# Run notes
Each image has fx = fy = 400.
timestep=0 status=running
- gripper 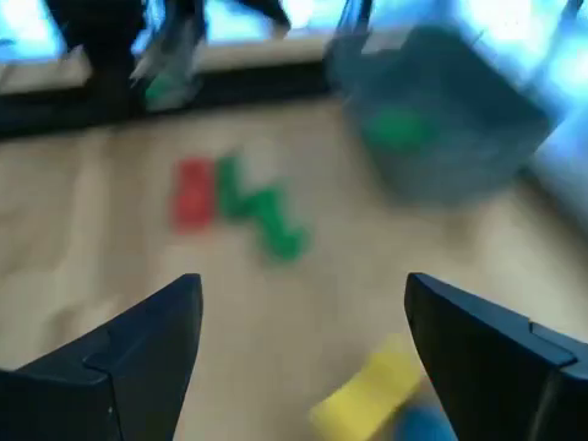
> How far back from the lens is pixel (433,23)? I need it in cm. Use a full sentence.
Pixel (433,23) is at a depth of 41.7cm.
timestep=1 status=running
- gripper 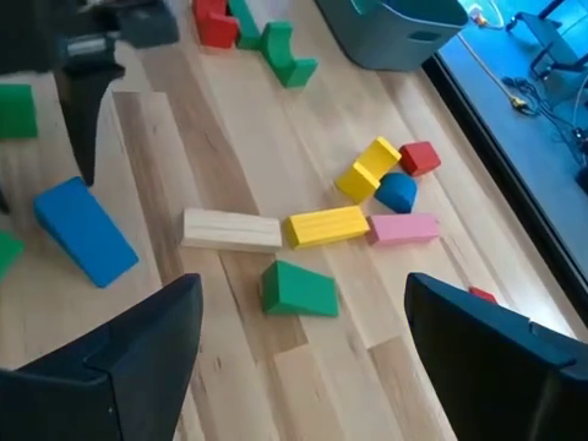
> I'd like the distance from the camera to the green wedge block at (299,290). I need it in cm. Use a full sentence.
The photo places the green wedge block at (299,290) at a depth of 27.6cm.
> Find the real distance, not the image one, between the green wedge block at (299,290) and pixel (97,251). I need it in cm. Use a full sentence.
The segment joining the green wedge block at (299,290) and pixel (97,251) has a length of 13.2cm.
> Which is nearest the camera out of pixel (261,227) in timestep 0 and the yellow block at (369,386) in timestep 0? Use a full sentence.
Comparing pixel (261,227) in timestep 0 with the yellow block at (369,386) in timestep 0, the nearer to the camera is the yellow block at (369,386) in timestep 0.
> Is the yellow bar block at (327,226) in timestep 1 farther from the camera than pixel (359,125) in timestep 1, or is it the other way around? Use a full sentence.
Checking the yellow bar block at (327,226) in timestep 1 against pixel (359,125) in timestep 1, the farther from the camera turns out to be pixel (359,125) in timestep 1.
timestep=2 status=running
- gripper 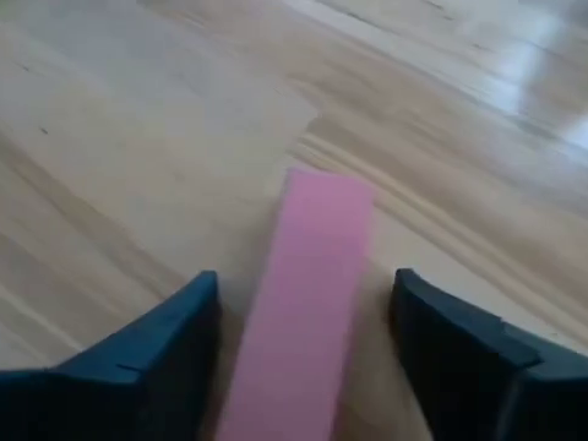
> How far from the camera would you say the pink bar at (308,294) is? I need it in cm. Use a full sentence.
The camera sees the pink bar at (308,294) at a depth of 9.6cm.
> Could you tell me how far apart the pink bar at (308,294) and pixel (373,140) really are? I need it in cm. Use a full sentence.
The pink bar at (308,294) and pixel (373,140) sit about 5.4cm from each other.
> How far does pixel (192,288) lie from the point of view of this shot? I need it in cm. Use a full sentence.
Along the camera's viewing axis, pixel (192,288) is 9.3cm out.
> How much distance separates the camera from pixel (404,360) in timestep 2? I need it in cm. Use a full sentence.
Pixel (404,360) in timestep 2 has a depth from the camera of 9.6cm.
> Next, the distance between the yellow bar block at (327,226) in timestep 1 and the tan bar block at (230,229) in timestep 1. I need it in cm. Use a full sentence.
The segment joining the yellow bar block at (327,226) in timestep 1 and the tan bar block at (230,229) in timestep 1 has a length of 8.2cm.
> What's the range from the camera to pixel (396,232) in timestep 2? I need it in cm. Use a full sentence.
From the look of it, pixel (396,232) in timestep 2 is 11.0cm from the camera.
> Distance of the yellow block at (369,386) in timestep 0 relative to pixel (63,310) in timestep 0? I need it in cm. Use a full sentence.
Measured in 3D, the distance from pixel (63,310) in timestep 0 to the yellow block at (369,386) in timestep 0 is 22.2cm.
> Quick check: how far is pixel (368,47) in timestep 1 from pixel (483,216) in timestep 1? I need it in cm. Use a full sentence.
The 3D distance between pixel (368,47) in timestep 1 and pixel (483,216) in timestep 1 comes to 22.6cm.
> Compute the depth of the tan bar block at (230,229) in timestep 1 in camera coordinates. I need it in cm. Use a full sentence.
The camera depth at the tan bar block at (230,229) in timestep 1 is 28.0cm.
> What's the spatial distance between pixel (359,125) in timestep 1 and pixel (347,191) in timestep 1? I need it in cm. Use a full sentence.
Pixel (359,125) in timestep 1 and pixel (347,191) in timestep 1 are 9.9cm apart.
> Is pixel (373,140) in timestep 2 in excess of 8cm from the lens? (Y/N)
Y
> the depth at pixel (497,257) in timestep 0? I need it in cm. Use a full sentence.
The distance between the lens and pixel (497,257) in timestep 0 is 32.3cm.
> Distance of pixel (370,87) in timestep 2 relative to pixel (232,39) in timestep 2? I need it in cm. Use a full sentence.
As the crow flies, pixel (232,39) in timestep 2 to pixel (370,87) in timestep 2 is 5.1cm.
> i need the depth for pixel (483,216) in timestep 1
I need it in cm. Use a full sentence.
Along the camera's viewing axis, pixel (483,216) in timestep 1 is 44.4cm out.
